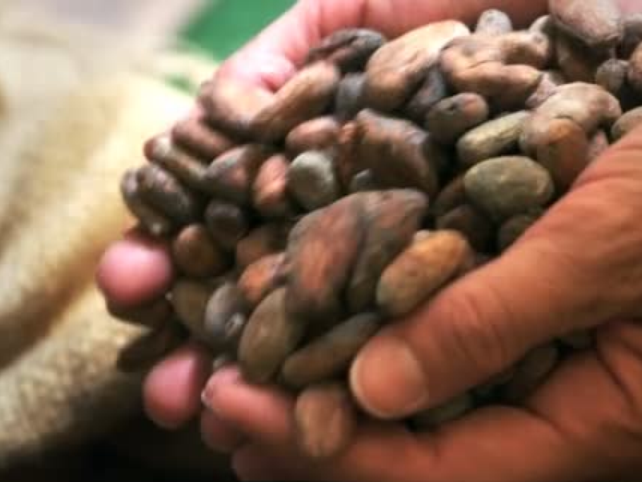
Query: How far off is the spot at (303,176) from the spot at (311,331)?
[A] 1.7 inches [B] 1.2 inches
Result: B
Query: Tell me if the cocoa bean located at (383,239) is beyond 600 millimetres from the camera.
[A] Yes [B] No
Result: B
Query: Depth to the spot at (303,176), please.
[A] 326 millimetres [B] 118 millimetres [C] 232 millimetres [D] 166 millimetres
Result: A
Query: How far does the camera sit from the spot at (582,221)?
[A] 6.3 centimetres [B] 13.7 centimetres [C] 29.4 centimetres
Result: C
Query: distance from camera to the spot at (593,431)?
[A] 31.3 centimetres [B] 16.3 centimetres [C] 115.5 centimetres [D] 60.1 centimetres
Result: A
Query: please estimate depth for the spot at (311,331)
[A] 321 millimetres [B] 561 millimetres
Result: A
